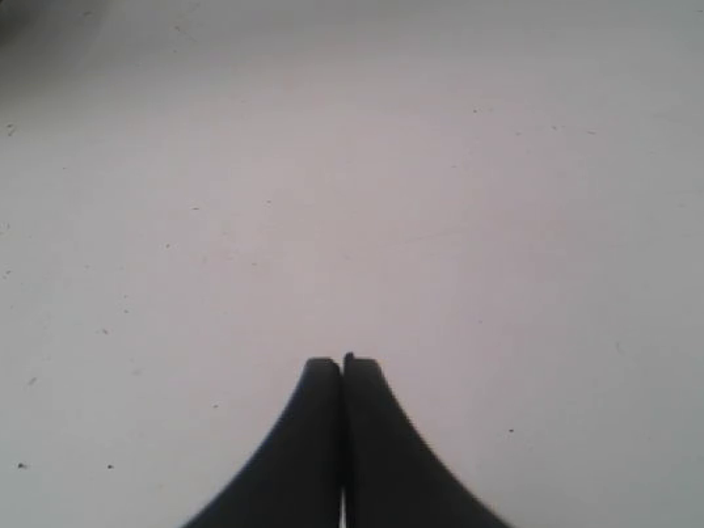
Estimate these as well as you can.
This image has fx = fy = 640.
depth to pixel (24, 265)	0.348 meters.
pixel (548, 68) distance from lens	0.451 meters.
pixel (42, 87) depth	0.488 meters.
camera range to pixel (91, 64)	0.508 meters.
